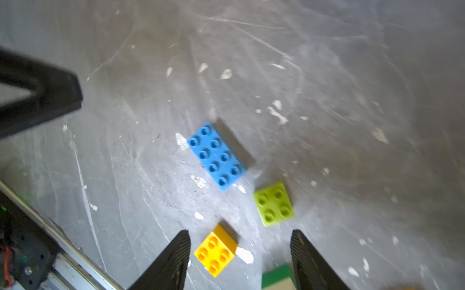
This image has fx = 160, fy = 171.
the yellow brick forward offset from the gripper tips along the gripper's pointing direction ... 0.041 m
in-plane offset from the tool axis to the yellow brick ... 0.024 m to the left and 0.078 m down
